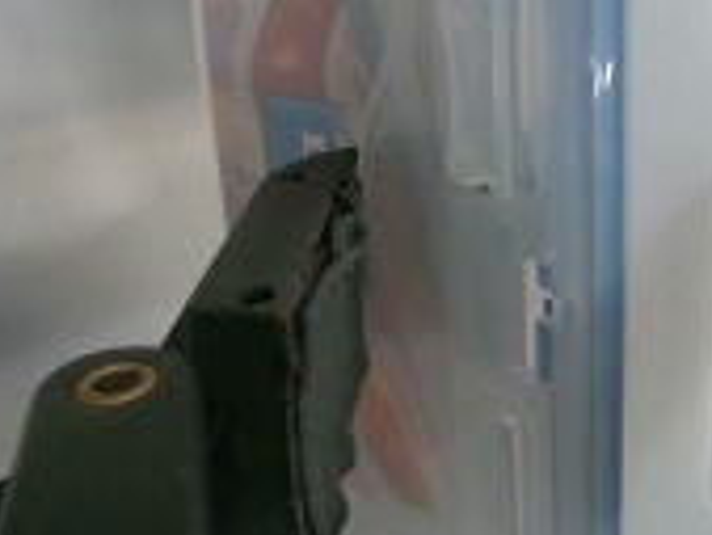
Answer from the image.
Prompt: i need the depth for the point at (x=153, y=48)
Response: 0.180 m.

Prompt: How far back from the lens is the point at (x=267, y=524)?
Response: 0.082 m.

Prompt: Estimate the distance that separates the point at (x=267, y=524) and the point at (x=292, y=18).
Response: 0.069 m.

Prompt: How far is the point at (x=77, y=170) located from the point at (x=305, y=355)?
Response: 0.096 m.

